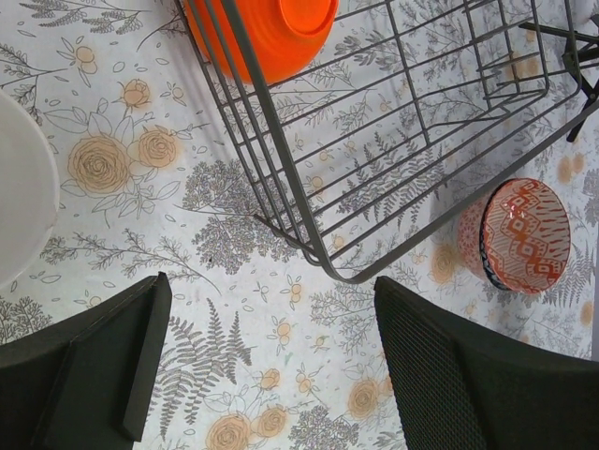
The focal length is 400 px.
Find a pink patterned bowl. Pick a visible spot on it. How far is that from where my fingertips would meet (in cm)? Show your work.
Where the fingertips would meet: at (269, 280), depth ~ 14.9 cm
Pink patterned bowl: at (525, 244), depth ~ 44.9 cm
Ahead = object depth - fingertip depth = 44.9 - 14.9 = 30.0 cm
Right of the fingertips ~ 28.4 cm
Down from the fingertips ~ -0.2 cm
Straight-line distance = sqrt(ahead**2 + right**2 + down**2) = sqrt(30.0**2 + 28.4**2 + (-0.2)**2) = 41.3 cm
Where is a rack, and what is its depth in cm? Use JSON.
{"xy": [379, 140], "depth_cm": 39.3}
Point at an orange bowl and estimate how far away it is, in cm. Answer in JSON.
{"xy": [288, 23], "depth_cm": 24.1}
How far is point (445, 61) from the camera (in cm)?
43.2
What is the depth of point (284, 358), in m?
0.355
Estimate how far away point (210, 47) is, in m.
0.248
